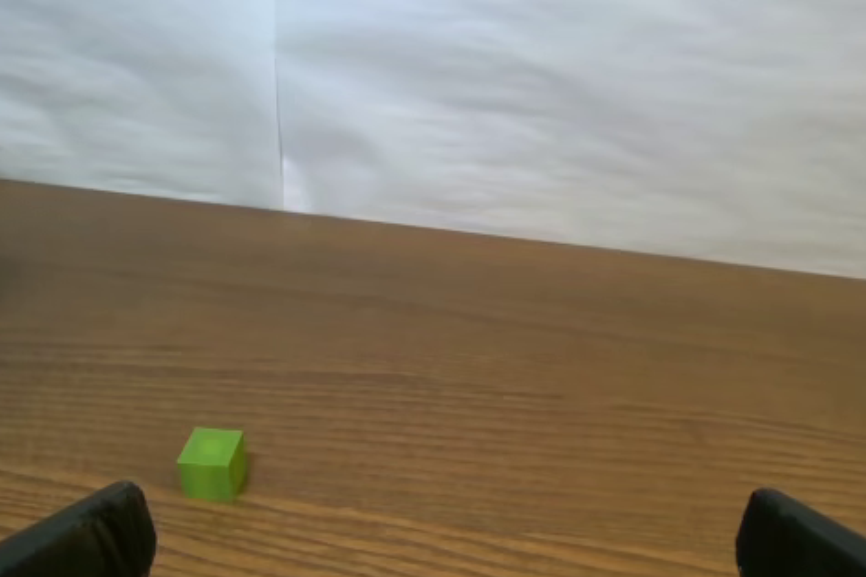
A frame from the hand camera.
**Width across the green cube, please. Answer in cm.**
3.4 cm.

